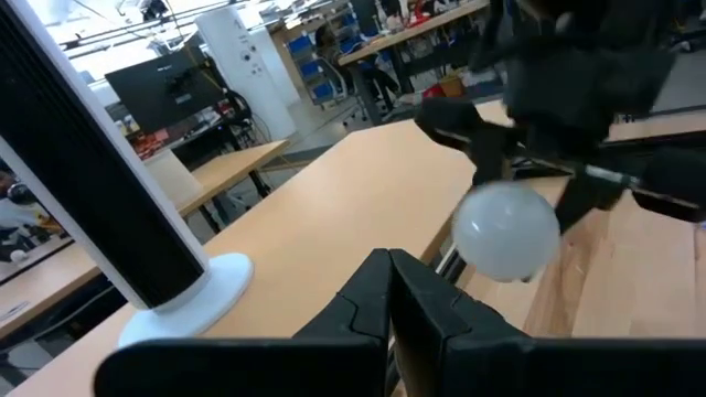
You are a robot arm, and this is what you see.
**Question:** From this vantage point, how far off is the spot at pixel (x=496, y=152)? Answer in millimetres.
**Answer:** 240 mm.

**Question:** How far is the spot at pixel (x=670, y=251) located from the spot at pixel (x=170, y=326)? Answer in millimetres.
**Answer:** 761 mm.

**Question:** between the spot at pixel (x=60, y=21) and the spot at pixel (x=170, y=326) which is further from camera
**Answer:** The spot at pixel (x=60, y=21).

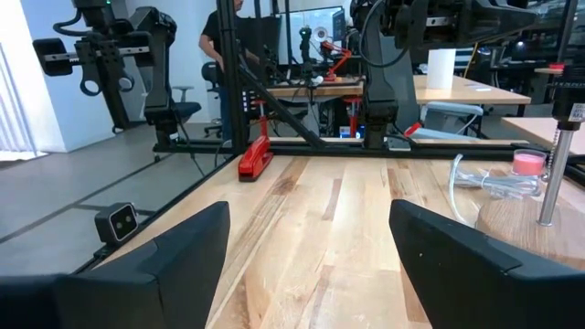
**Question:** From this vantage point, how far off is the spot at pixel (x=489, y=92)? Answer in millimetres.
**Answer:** 1805 mm.

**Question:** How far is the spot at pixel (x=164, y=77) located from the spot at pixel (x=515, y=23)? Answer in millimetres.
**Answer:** 802 mm.

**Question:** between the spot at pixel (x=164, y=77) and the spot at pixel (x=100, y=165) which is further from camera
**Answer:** The spot at pixel (x=100, y=165).

